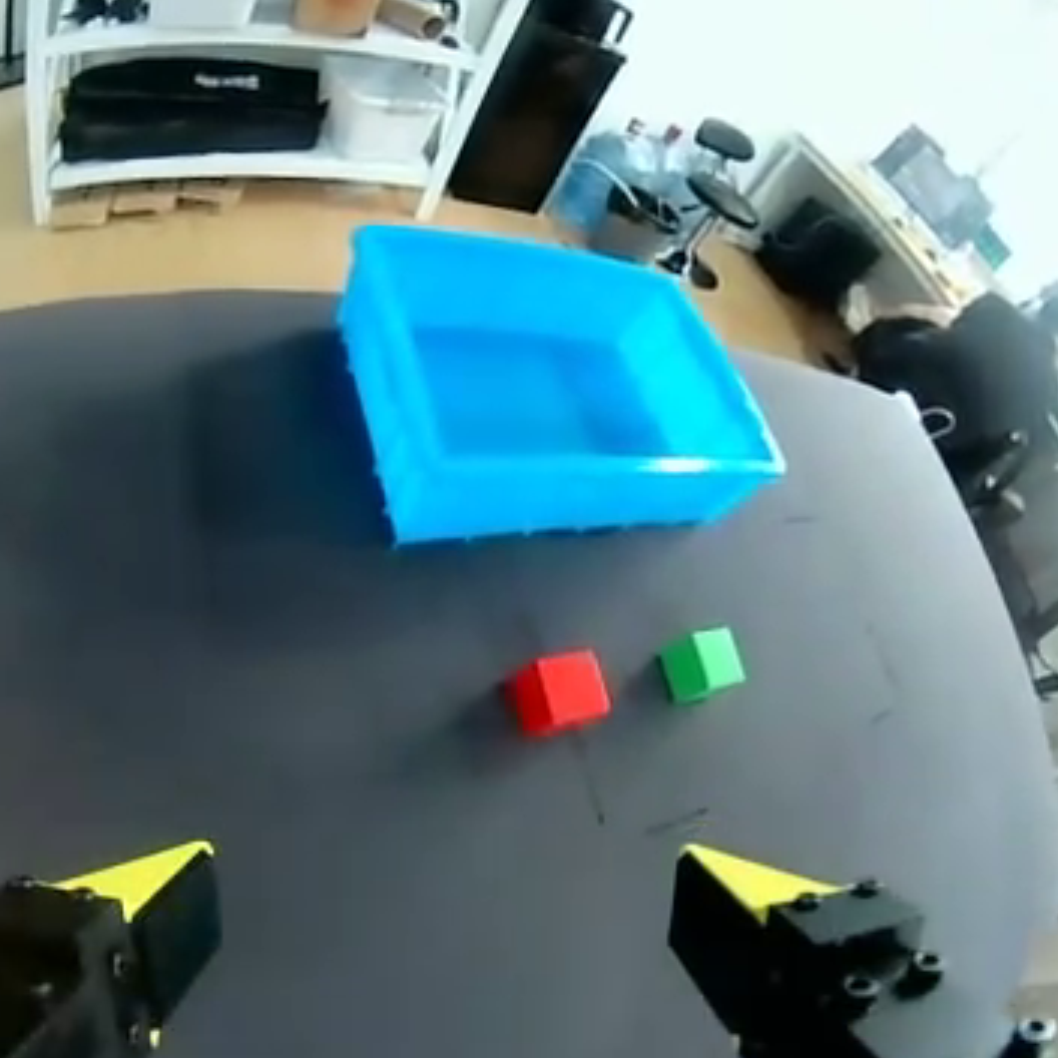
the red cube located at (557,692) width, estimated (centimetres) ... 4
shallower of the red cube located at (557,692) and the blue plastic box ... red cube
